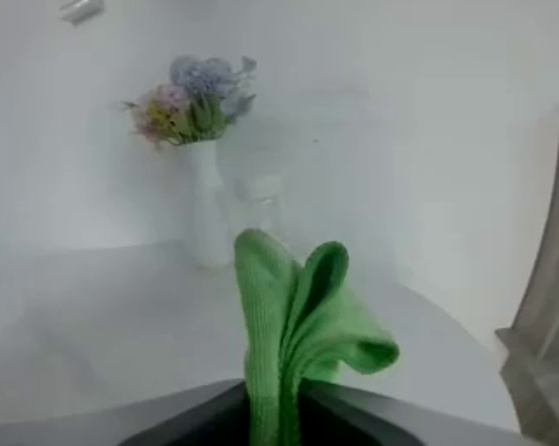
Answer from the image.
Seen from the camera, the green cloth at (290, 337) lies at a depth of 96 mm.
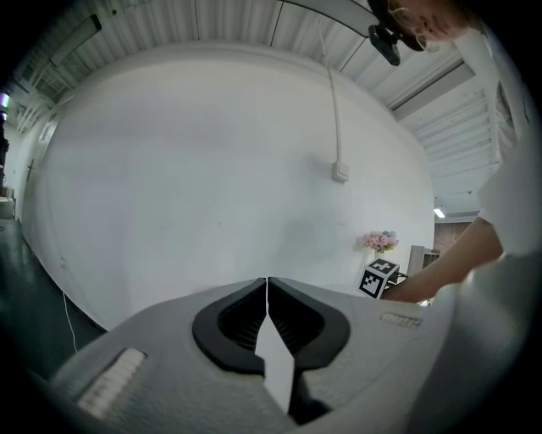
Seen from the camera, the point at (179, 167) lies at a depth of 465 mm.
